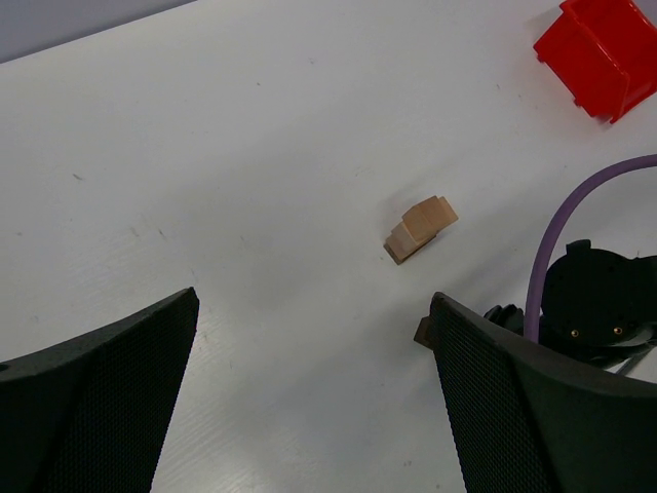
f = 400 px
[INFO] distance camera to the red bin at 601,52: 54.6 centimeters
[INFO] dist the surface at 563,234 to the red bin at 601,52: 25.6 centimeters
[INFO] front-most of the surface at 481,138, the surface at 245,457: the surface at 245,457
[INFO] camera proximity the surface at 73,171 vs the surface at 563,234: the surface at 73,171
[INFO] depth to the surface at 241,371: 41.4 centimeters
[INFO] camera depth of the surface at 252,257: 44.9 centimeters
[INFO] the surface at 70,352 z-depth: 8.6 centimeters
